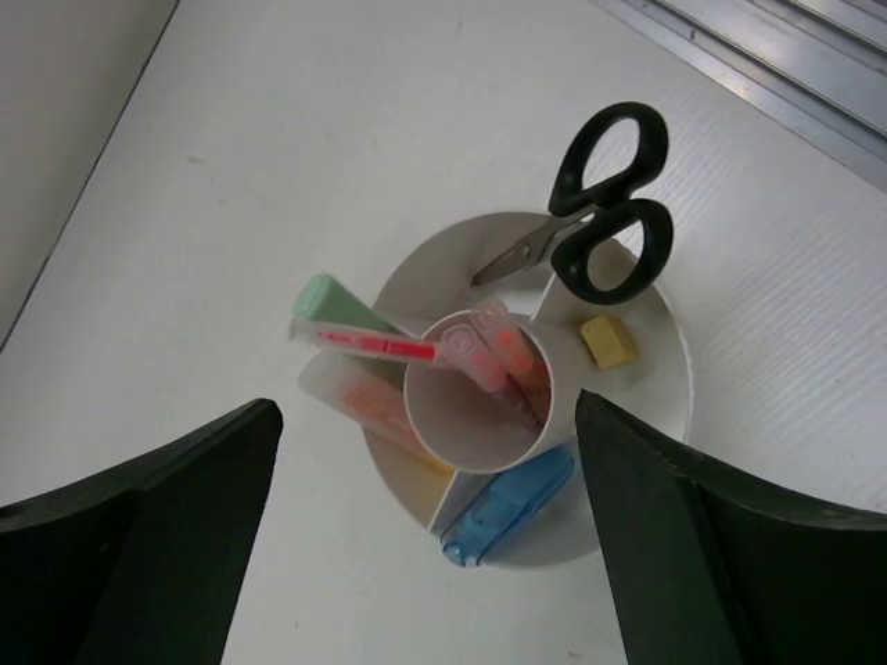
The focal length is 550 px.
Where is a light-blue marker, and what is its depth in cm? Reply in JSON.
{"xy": [510, 507], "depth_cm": 23.1}
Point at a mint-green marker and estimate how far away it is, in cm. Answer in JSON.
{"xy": [334, 302], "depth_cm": 22.2}
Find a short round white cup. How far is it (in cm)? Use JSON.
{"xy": [451, 413], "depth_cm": 22.4}
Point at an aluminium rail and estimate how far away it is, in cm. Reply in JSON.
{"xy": [776, 57], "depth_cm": 28.1}
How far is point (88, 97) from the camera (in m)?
0.498
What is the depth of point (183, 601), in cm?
9.6
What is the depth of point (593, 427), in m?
0.134
